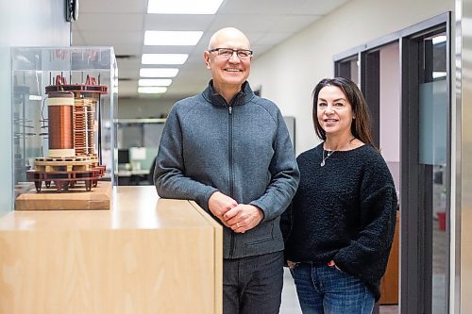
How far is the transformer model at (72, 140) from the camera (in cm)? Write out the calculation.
Edge pixels: (61, 74), (59, 191)
Actual span ≈ 28.7 cm
Span in pixels = sqrt((61 - 59)^2 + (191 - 74)^2) = 117 px
Focal length ≈ 690 px
Distance = focal length * actual span / span in pixels = 690 * 28.7 / 117 = 169.3 cm
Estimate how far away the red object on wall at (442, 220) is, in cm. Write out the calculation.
Edge pixels: (441, 211), (441, 230)
Actual span ≈ 12.1 cm
Span in pixels = 230 - 211 = 19 px
Distance = focal length * actual span / span in pixels = 690 * 12.1 / 19 = 439.4 cm
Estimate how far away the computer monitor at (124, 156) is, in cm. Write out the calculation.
Edge pixels: (123, 149), (123, 163)
Actual span ≈ 24.6 cm
Span in pixels = 163 - 149 = 14 px
Distance = focal length * actual span / span in pixels = 690 * 24.6 / 14 = 1212.4 cm
